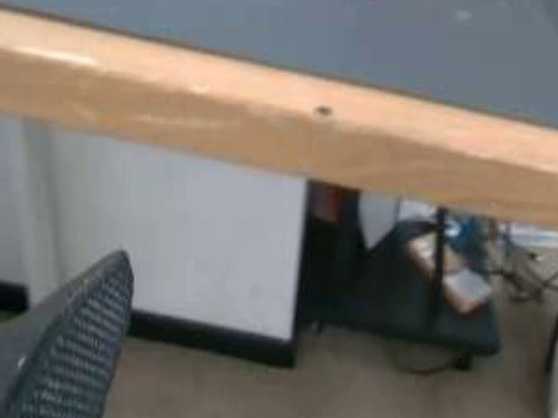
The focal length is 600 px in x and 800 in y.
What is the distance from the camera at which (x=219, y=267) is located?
44.70 inches

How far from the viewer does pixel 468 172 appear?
235 millimetres

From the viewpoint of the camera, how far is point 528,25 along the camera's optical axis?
34.3 cm

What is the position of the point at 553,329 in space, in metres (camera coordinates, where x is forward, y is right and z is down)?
(1.345, 0.639, 0.210)

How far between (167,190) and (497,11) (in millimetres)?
798

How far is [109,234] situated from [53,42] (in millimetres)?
913

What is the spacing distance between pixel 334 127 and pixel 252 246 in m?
0.876

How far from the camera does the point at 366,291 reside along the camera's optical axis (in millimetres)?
1274

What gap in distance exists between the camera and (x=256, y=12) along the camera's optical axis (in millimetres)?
302

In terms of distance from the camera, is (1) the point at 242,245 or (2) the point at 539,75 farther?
(1) the point at 242,245

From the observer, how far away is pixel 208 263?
44.72 inches

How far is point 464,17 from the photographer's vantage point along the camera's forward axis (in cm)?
33.6

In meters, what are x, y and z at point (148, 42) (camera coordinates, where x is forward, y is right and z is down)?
(0.266, -0.057, -0.055)

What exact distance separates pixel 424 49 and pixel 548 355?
3.892ft

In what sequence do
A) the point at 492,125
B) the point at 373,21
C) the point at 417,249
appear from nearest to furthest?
the point at 492,125
the point at 373,21
the point at 417,249

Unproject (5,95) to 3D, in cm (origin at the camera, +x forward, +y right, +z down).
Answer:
(25.1, -11.1, -3.5)

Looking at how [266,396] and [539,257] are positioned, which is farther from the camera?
[539,257]

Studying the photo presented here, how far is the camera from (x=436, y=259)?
1.228 metres

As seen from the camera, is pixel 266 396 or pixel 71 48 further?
pixel 266 396

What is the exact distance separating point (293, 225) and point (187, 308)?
0.263 m

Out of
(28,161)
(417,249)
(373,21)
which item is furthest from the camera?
(417,249)

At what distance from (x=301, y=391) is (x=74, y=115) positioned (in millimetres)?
976

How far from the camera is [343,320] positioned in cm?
122.6
